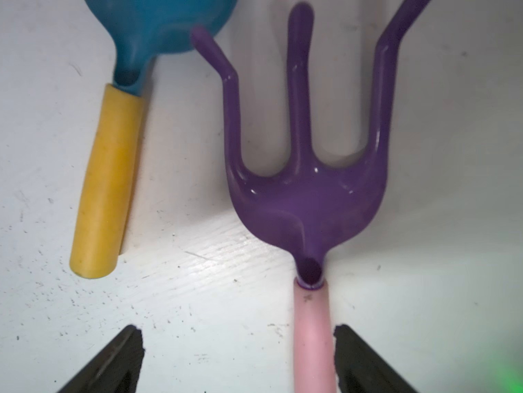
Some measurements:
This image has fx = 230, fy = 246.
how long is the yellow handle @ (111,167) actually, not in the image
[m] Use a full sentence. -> Taking its longest dimension, the yellow handle @ (111,167) measures about 0.097 m.
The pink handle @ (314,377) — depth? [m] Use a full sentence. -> Seen from the camera, the pink handle @ (314,377) lies at a depth of 0.126 m.
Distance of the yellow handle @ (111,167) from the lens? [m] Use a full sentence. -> The range from the camera to the yellow handle @ (111,167) is 0.112 m.
